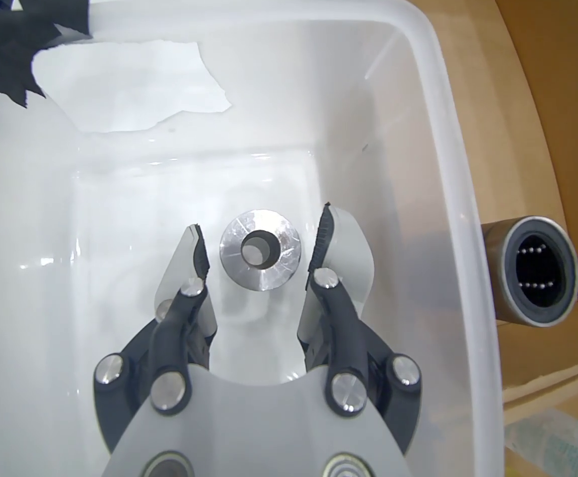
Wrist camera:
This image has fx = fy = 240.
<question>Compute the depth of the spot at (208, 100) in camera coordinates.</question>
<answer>10.7 cm.</answer>
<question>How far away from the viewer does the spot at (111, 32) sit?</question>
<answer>6.5 cm.</answer>
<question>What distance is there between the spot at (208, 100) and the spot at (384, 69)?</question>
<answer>7.8 cm.</answer>
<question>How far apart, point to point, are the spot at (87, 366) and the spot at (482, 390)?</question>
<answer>19.7 cm.</answer>
